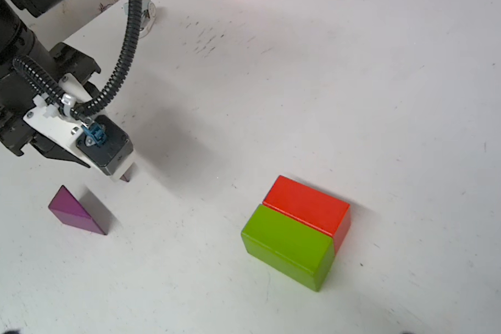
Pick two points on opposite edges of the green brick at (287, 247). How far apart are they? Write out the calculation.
Real size: about 3.6 cm
Edges: (276, 269), (300, 222)
Apparent size = sqrt((300 - 276)^2 + (269 - 222)^2) = 53 px
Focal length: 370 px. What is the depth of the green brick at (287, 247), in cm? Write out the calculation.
Distance = focal length * real size / apparent size = 370 * 3.6 / 53 = 25.1 cm
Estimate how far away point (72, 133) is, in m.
0.278
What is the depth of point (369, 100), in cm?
36.8
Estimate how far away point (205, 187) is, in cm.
35.6
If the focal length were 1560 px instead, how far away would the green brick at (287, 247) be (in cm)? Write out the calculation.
Distance = focal length * real size / apparent size = 1560 * 3.6 / 53 = 106.0 cm
